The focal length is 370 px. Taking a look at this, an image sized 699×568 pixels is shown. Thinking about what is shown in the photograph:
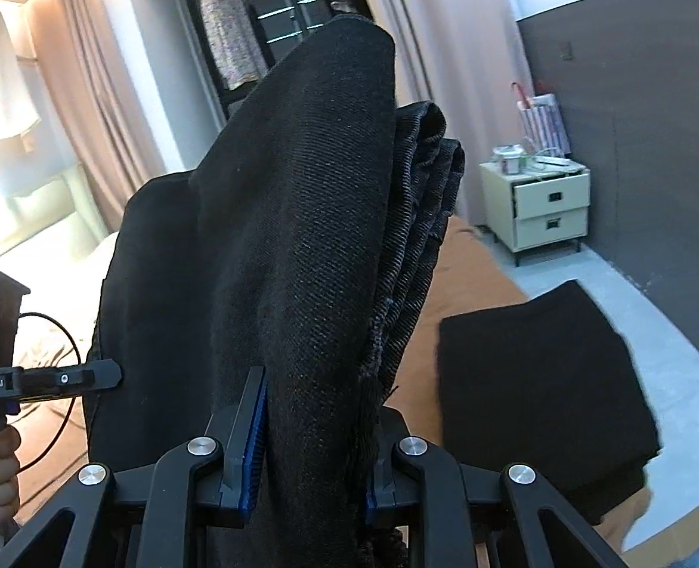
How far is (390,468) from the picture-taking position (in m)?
0.074

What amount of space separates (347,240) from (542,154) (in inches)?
73.02

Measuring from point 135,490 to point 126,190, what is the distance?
209.5cm

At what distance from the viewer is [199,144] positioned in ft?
6.573

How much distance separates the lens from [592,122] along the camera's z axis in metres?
1.268

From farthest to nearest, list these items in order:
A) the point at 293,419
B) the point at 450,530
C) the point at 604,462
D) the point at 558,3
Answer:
the point at 558,3
the point at 604,462
the point at 293,419
the point at 450,530

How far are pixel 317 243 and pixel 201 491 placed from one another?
2.36 inches

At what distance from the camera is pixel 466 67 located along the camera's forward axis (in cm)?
150.8

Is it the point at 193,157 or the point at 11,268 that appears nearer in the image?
the point at 11,268

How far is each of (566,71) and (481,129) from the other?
1.708 ft

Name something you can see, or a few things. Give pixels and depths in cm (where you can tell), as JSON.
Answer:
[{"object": "cream nightstand", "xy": [543, 207], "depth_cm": 142.7}, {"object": "pants", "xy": [299, 237]}, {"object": "folded black garment", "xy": [549, 386]}]

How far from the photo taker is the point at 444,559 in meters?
0.049

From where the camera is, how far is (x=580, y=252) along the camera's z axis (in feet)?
5.150

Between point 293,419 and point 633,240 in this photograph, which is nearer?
point 293,419

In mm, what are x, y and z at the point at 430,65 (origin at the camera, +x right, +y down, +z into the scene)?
(386, -970, 1487)

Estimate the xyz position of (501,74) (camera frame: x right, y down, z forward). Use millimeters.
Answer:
(761, -994, 1537)

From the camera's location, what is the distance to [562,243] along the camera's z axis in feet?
5.409

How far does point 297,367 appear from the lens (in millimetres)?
84
